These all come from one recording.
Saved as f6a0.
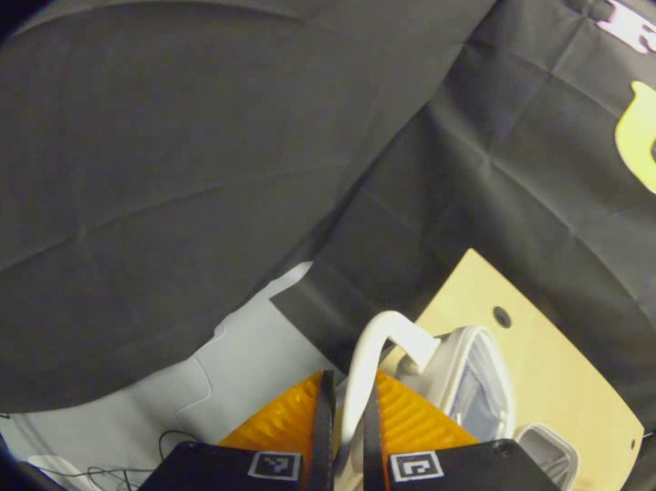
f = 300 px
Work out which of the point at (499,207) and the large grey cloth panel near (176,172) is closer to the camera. the large grey cloth panel near (176,172)
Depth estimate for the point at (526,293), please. around 0.788 m
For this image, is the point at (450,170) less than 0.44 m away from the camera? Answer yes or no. no
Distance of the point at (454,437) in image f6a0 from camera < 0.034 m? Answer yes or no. no
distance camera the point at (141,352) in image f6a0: around 0.706 m
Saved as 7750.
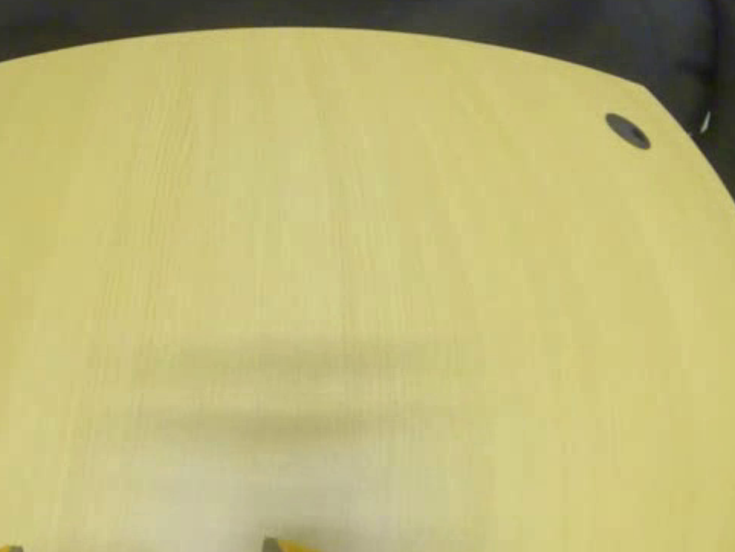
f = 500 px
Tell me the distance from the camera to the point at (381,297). around 0.283 m
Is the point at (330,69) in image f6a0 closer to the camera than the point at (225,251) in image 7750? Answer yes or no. no
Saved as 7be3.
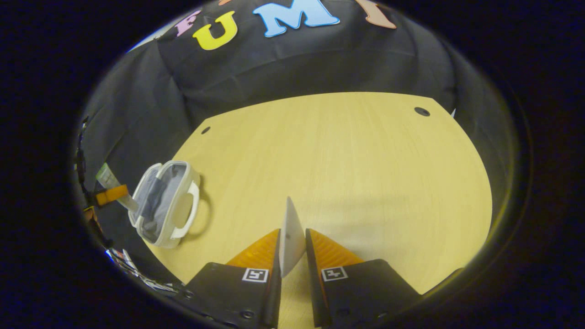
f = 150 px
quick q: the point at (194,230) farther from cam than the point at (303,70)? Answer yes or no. no
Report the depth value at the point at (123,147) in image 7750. around 0.330 m
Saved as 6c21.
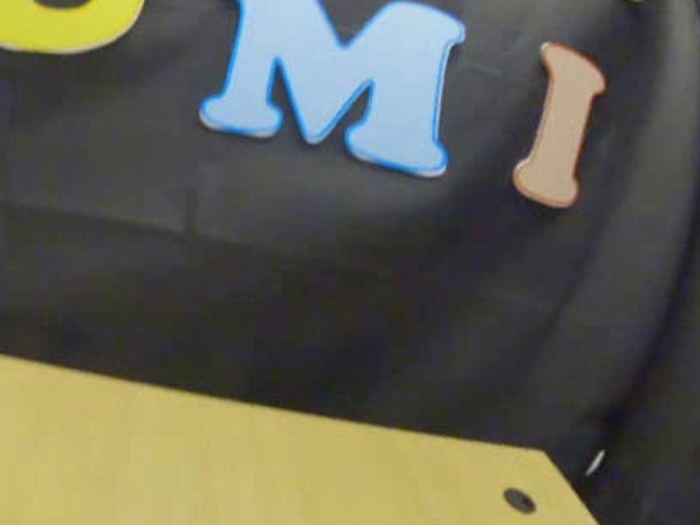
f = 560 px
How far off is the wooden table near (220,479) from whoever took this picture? around 0.511 m
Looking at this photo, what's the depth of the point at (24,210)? around 0.710 m
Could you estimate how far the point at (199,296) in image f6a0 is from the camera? around 0.773 m
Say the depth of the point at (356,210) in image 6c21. around 0.848 m
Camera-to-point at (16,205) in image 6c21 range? around 0.704 m
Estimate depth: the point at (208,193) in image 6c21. around 0.790 m
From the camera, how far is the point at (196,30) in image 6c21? around 0.736 m
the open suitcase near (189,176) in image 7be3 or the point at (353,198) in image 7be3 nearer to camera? the point at (353,198) in image 7be3
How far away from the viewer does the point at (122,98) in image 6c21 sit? around 0.723 m
